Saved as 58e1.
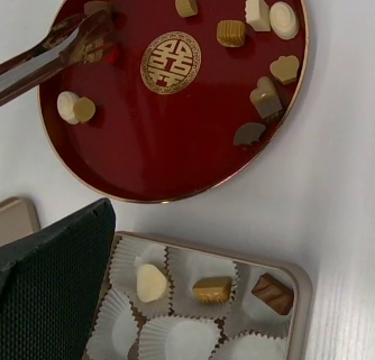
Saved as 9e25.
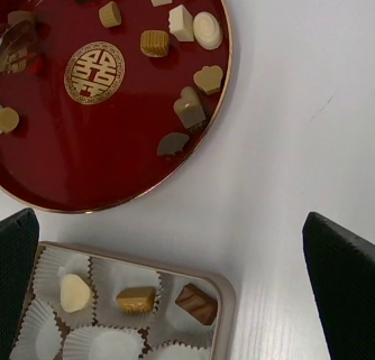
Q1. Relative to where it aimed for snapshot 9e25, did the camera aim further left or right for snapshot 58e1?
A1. left

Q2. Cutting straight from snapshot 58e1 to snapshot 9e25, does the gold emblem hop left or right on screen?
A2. left

